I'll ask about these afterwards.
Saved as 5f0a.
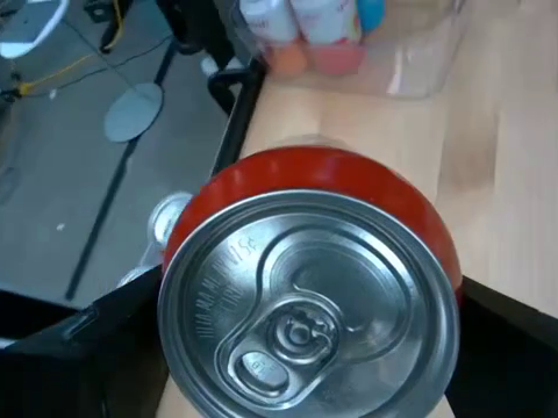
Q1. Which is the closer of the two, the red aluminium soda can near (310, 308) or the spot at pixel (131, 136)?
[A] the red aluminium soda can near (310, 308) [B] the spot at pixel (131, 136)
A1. A

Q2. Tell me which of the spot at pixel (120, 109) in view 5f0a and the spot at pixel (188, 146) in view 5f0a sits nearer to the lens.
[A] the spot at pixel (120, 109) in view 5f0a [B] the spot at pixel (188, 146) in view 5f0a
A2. B

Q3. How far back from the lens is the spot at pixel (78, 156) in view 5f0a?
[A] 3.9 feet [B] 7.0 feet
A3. B

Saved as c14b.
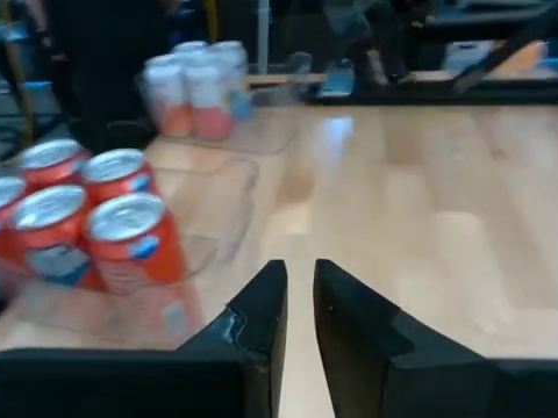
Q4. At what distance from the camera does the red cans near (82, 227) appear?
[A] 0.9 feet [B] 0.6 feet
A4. A

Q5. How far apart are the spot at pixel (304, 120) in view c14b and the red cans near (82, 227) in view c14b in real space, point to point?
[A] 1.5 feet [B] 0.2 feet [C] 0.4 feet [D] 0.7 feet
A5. A

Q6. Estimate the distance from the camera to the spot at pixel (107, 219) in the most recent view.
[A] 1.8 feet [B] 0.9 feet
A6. B

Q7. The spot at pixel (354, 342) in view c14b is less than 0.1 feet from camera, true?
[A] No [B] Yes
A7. A

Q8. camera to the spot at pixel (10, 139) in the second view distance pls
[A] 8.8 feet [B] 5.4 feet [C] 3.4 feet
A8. A

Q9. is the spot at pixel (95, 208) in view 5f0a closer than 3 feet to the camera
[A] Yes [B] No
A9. B

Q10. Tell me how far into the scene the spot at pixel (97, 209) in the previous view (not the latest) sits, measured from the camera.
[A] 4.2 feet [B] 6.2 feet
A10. B

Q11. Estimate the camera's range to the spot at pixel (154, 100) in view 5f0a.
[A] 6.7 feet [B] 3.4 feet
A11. A

